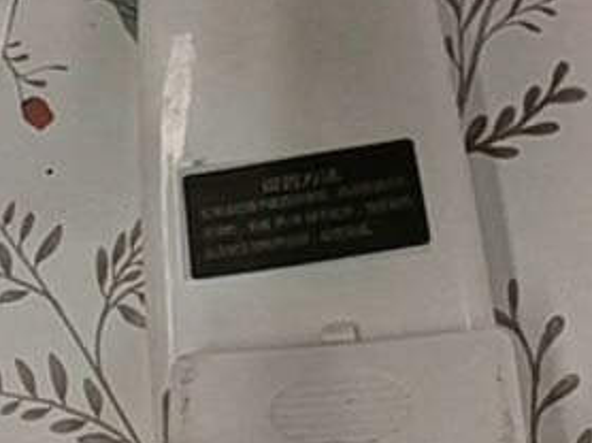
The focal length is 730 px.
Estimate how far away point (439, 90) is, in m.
0.117
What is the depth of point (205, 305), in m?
0.106
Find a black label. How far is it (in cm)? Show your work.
Position in the image: (350, 201)
Endpoints: (188, 229), (419, 191)
Apparent span = sqrt((419 - 188)**2 + (229 - 191)**2) = 234 px
Real span ~ 3.6 cm
Depth = focal length * real span / apparent span = 730 * 3.6 / 234 = 11.2 cm
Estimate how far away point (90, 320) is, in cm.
12.4
